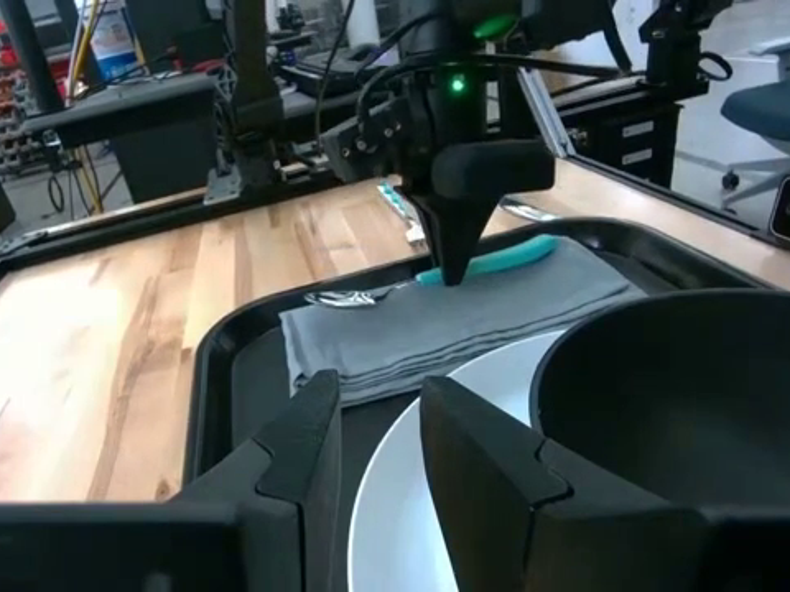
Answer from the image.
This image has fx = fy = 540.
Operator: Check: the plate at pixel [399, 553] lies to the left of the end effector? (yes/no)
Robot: No.
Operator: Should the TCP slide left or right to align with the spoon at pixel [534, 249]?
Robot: Right.
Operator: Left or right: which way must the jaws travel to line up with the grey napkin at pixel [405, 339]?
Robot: Right.
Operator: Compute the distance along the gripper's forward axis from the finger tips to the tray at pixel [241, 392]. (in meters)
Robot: 0.22 m.
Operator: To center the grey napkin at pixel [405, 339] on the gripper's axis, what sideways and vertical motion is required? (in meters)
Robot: Right by 0.04 m; down by 0.09 m.
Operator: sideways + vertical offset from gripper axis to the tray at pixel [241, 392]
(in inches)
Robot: Left by 3 in; down by 5 in.
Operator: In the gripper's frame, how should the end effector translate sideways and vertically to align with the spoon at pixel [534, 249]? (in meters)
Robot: Right by 0.15 m; down by 0.05 m.
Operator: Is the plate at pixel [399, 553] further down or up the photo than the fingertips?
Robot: Down.
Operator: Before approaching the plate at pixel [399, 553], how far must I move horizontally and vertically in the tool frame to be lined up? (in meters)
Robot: Right by 0.02 m; down by 0.12 m.
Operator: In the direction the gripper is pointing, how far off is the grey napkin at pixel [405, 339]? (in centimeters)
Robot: 24 cm.
